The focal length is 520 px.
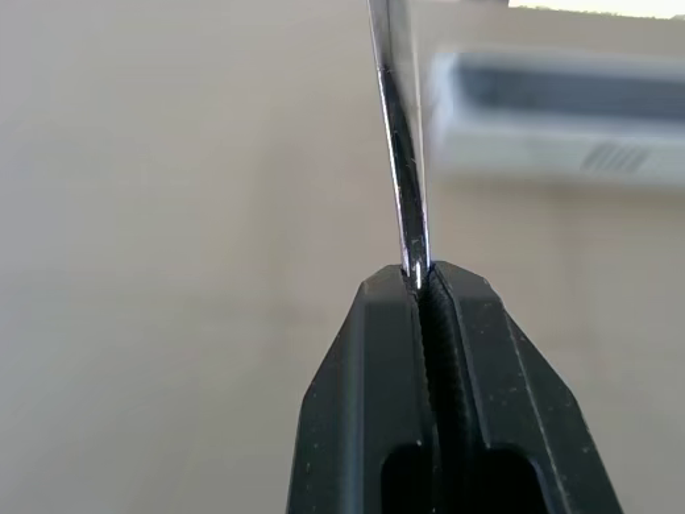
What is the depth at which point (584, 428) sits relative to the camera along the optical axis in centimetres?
6.0

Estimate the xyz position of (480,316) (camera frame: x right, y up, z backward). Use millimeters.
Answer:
(19, -8, -72)

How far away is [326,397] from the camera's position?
0.07 metres

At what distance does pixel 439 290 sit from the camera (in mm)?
81

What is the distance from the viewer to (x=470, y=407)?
0.198ft

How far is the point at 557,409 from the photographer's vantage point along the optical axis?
61 millimetres

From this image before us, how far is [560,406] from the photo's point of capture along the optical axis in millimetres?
62

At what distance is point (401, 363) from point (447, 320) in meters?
0.01

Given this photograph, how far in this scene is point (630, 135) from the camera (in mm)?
253

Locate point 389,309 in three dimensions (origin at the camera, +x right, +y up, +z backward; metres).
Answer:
(0.007, -0.007, -0.073)

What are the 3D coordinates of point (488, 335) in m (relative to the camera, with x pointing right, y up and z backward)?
(0.019, -0.010, -0.069)

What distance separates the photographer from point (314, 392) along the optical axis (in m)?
0.07

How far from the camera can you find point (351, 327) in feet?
0.24
